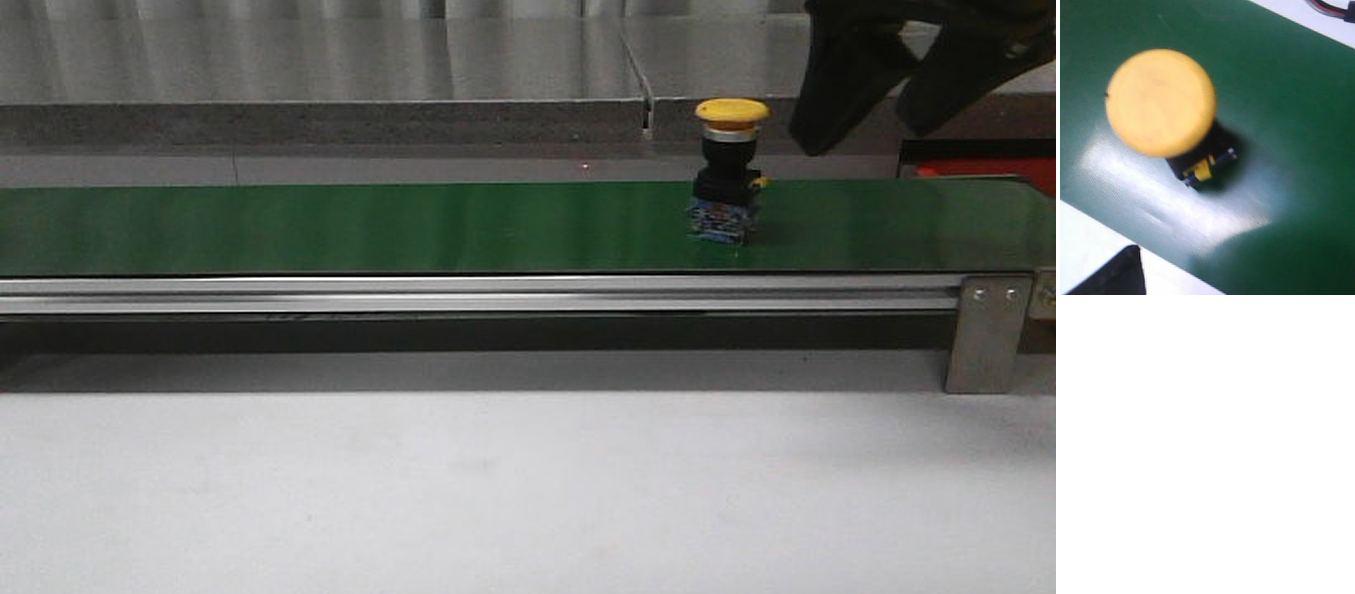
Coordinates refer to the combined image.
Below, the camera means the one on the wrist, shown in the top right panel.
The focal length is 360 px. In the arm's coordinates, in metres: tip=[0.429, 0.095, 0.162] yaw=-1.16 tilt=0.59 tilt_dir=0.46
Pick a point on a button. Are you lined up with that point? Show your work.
Button: at (1161, 102)
Spot straight below the gripper: (1260, 264)
Offset right in the picture ≈ -0.028 m
Offset up in the picture ≈ 0.050 m
Picture right, in the arm's axes = (cos(yaw), sin(yaw)) = (cos(-1.16), sin(-1.16)) = (0.399, -0.917)
Picture up, in the arm's axes = (-sin(yaw), cos(yaw)) = (0.917, 0.399)
Move = offset right × picture right + offset up × picture up = -0.028 × (0.399, -0.917) + 0.050 × (0.917, 0.399) = (0.035, 0.046) m
Goal = tip + move = (0.429, 0.095) + (0.035, 0.046) = (0.464, 0.141) m
Distance to move = √(0.035² + 0.046²) = 0.058 m
Lined up (within 0.02 m)? 0.058 ≥ 0.02, so no
